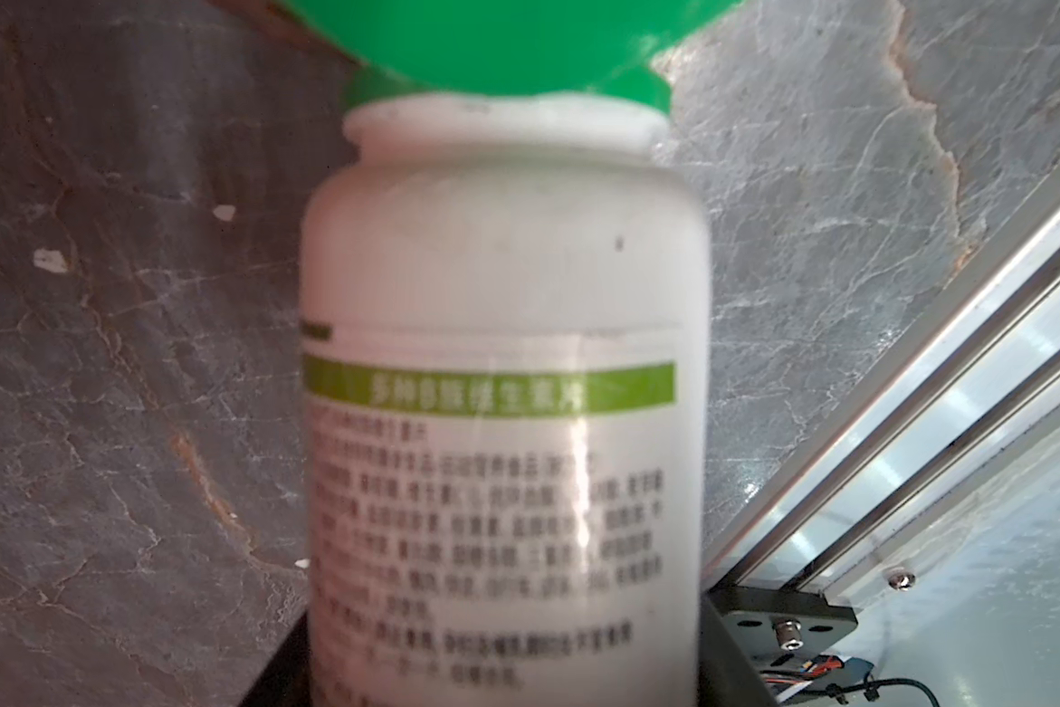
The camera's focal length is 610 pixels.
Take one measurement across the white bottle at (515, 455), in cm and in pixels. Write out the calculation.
Actual size ≈ 4.1 cm
Opposite edges: (311, 459), (702, 452)
Apparent size = √((702 − 311)² + (459 − 452)²) = 391 px
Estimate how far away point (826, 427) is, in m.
0.192
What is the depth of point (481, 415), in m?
0.055
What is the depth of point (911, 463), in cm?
20.5
